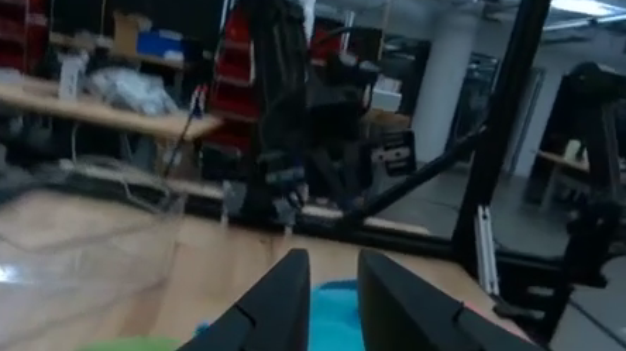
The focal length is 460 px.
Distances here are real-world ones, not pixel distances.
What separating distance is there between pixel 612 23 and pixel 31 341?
6103 mm

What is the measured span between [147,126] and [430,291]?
2.163m

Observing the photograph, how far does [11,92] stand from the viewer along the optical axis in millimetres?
2095

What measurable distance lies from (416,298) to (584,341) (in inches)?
126.35

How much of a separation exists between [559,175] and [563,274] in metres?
4.436

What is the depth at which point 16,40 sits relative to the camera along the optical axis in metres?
4.120

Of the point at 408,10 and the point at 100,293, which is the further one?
the point at 408,10

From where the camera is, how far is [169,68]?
4264 millimetres

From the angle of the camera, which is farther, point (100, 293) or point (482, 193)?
point (482, 193)

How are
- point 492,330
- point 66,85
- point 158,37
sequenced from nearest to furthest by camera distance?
point 492,330
point 66,85
point 158,37

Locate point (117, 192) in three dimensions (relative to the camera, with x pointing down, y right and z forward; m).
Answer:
(0.029, -0.328, 0.752)

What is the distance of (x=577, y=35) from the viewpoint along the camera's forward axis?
510.3cm

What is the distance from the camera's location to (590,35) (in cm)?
509.9

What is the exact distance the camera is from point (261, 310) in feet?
0.232

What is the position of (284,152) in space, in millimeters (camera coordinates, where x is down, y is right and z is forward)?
(-26, -35, 543)

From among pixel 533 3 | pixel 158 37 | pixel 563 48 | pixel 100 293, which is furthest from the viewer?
pixel 563 48

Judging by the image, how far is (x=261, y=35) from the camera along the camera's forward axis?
2.465 feet

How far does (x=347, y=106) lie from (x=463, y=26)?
495.7 cm

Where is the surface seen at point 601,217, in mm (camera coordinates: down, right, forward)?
(76, 511, 821)

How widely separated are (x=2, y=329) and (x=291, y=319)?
16.34 inches

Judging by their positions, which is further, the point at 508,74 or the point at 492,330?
the point at 508,74

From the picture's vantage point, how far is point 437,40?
16.445ft

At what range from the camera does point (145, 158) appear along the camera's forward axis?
2515mm
